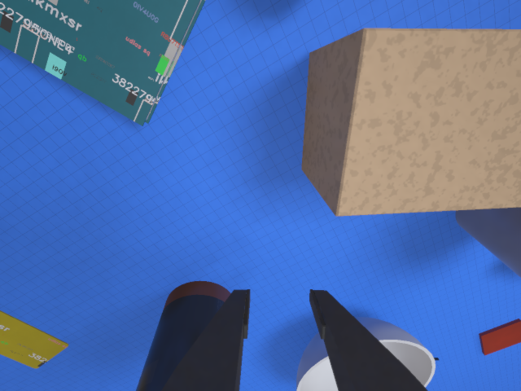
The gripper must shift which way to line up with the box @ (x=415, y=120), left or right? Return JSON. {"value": "right"}
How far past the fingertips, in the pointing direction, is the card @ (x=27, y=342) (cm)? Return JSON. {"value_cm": 7.3}
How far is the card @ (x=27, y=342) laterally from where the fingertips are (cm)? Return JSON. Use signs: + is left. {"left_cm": 22.8}
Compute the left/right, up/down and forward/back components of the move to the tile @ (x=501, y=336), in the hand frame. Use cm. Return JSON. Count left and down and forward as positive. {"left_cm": -27.0, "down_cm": 13.9, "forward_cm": 12.3}
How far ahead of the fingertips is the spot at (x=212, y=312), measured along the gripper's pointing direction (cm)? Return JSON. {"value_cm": 4.6}
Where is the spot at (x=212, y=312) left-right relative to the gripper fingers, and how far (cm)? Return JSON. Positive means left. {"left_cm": 4.8}
